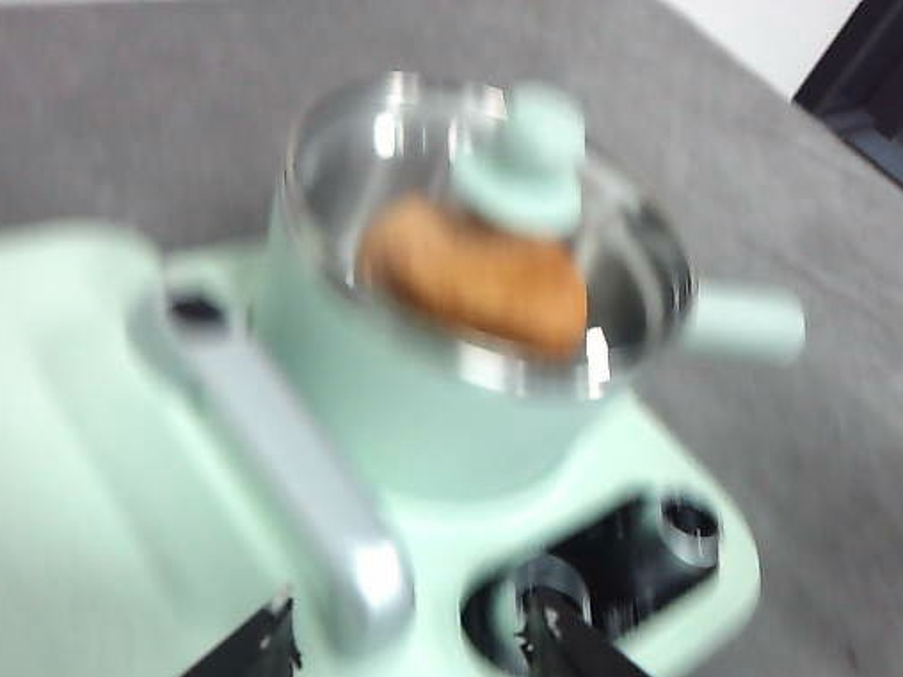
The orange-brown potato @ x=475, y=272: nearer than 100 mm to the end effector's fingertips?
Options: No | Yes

No

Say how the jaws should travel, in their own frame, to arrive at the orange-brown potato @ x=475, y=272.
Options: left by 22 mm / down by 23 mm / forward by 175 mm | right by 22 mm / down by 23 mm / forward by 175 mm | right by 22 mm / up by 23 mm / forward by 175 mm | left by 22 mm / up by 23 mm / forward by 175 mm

right by 22 mm / up by 23 mm / forward by 175 mm

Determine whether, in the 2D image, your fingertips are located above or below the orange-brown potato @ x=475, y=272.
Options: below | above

below

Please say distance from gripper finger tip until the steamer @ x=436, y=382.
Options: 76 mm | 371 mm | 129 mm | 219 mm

129 mm

